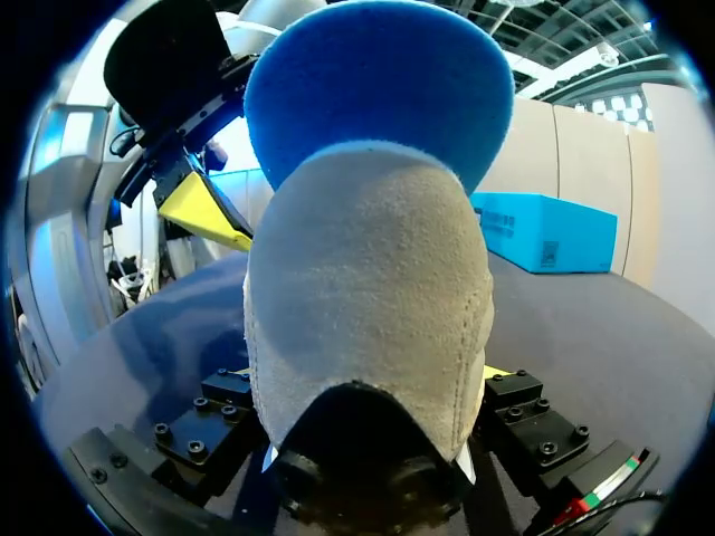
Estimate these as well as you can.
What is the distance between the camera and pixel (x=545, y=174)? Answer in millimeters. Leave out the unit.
1425
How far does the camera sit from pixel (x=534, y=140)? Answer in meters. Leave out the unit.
1.356
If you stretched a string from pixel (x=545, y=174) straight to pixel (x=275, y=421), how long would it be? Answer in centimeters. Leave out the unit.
217.8
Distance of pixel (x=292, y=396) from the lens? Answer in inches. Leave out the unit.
2.0
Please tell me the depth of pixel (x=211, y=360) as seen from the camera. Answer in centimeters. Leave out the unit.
14.8
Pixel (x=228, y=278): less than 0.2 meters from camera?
No
